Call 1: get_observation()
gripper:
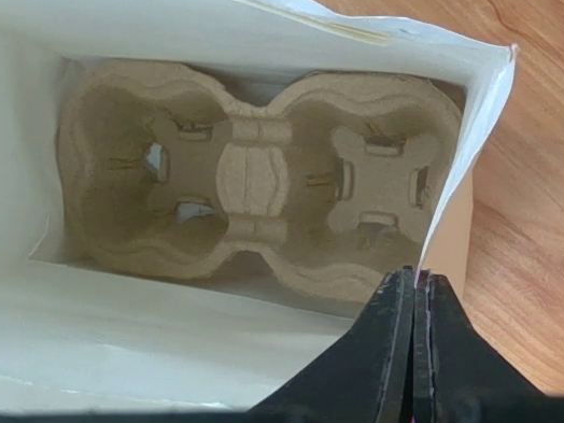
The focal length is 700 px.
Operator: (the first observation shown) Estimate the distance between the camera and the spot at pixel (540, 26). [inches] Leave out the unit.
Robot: 14.5
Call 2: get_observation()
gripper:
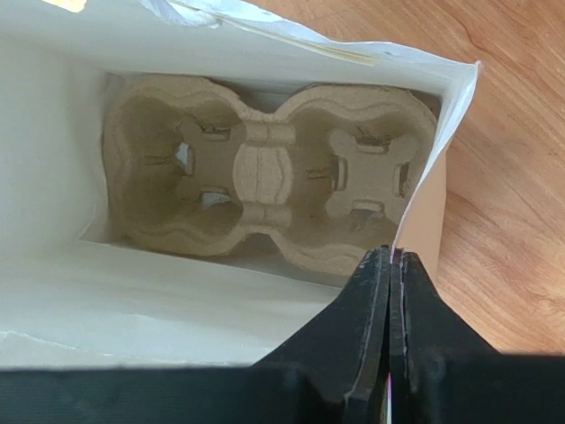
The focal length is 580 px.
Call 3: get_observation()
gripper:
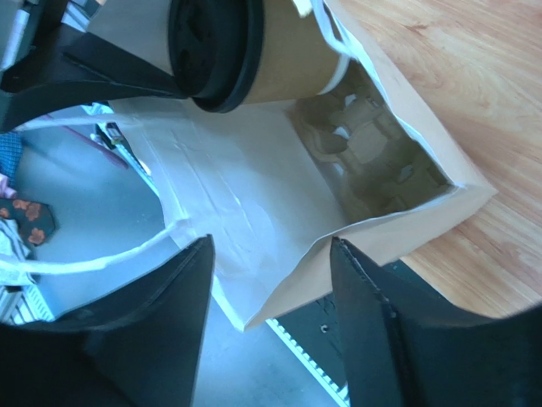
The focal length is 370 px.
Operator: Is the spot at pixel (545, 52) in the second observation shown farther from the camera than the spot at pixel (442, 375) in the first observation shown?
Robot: yes
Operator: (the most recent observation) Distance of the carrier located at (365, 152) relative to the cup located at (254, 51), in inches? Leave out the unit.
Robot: 7.7
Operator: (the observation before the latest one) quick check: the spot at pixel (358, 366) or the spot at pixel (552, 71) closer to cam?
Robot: spot at pixel (358, 366)
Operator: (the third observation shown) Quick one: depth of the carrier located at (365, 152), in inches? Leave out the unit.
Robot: 13.9
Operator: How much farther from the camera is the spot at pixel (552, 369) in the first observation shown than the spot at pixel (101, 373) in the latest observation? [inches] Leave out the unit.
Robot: 12.8
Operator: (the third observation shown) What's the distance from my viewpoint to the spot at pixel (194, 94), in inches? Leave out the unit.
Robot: 8.3
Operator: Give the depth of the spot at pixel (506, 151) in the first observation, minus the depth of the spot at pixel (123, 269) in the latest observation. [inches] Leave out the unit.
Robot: -8.4
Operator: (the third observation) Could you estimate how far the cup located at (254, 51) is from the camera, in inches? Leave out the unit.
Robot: 7.4
